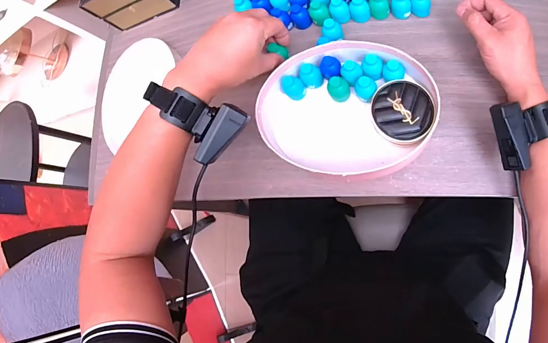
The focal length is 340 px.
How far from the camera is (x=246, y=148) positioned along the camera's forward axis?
0.45 m

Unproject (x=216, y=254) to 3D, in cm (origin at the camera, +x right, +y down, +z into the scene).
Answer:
(-20.3, 28.9, 117.2)

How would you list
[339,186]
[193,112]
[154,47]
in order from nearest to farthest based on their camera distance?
[193,112]
[339,186]
[154,47]

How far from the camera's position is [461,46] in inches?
14.64

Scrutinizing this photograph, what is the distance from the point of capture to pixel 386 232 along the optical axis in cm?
58.9

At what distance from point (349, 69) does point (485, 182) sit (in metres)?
0.20

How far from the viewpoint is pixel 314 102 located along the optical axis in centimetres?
43.0

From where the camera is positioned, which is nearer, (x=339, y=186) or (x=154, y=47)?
(x=339, y=186)

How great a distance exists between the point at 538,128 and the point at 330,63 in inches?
9.71

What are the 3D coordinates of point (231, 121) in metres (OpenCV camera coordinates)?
(-0.044, -0.052, 0.350)

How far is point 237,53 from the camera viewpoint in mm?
342

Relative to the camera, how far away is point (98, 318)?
9.88 inches

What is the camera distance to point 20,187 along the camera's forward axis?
679 millimetres

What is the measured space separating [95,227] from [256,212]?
0.34 meters

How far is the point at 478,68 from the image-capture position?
0.36 metres

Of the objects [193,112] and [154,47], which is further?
[154,47]

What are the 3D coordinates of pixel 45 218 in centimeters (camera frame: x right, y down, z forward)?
(-55.8, 9.6, 69.8)

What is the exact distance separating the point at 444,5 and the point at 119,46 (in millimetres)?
552

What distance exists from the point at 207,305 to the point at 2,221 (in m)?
0.71

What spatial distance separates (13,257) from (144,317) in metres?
0.54

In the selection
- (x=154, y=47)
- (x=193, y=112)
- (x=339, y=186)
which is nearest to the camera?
(x=193, y=112)

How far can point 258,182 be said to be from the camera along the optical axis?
0.44 meters
